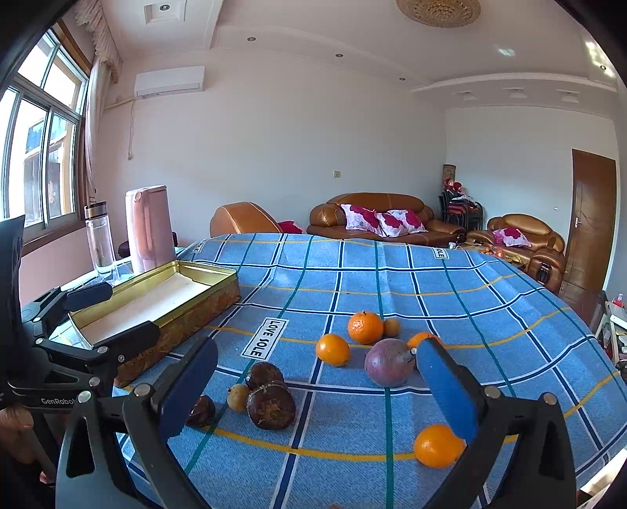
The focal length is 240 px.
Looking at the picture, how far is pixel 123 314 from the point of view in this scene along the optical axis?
1.067 feet

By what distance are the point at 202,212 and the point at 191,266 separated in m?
2.237

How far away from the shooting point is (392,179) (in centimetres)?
339.1

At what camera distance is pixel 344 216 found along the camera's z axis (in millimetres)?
2687

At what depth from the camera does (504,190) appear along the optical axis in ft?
9.678

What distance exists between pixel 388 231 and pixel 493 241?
5.030 feet

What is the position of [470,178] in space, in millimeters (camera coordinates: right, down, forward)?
(2797, -1650, 3492)

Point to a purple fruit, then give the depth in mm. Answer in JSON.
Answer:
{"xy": [388, 362], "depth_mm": 212}

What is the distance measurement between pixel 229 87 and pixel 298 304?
280.6 centimetres

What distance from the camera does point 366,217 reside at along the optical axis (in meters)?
2.584

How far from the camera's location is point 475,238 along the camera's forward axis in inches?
110.02

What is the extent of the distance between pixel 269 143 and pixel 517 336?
9.296 ft

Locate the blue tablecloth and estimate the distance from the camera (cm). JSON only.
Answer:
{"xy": [353, 274], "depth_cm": 49.7}

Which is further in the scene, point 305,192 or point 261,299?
point 305,192

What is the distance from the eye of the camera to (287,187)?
2742 millimetres

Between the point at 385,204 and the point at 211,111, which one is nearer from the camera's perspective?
the point at 211,111

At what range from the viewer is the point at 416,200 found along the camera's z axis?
11.061ft

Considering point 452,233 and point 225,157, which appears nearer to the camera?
point 225,157

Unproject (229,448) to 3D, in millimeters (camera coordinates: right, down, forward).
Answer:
(-73, 151, 150)
